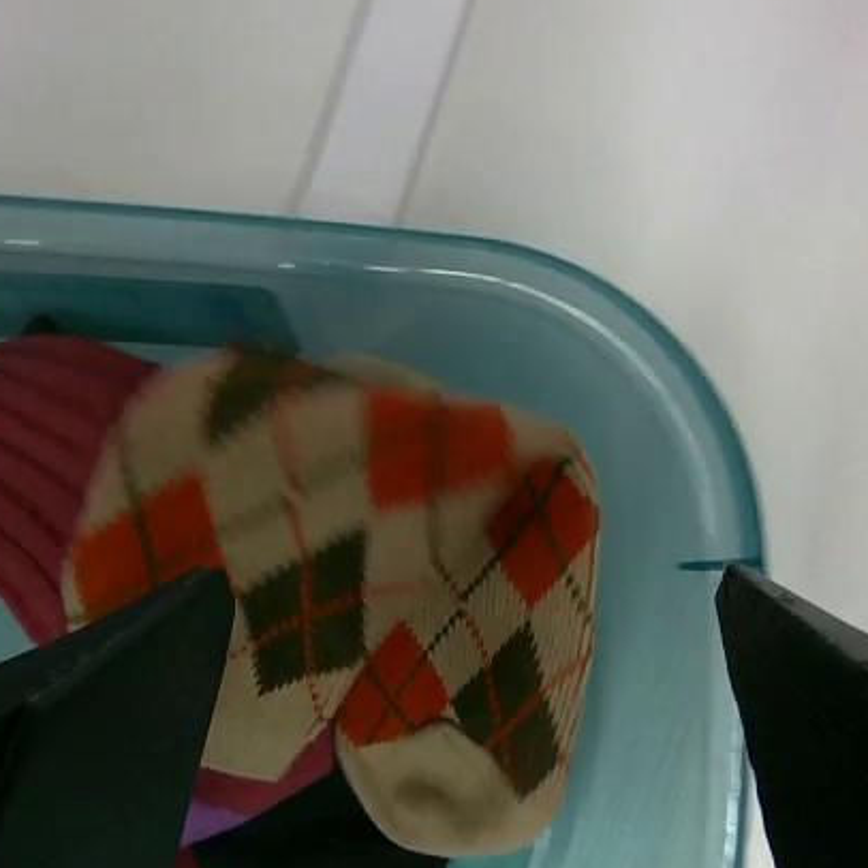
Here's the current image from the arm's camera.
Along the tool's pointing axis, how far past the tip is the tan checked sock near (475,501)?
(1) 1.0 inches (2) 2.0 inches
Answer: 2
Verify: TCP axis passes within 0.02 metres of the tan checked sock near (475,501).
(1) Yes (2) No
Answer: 2
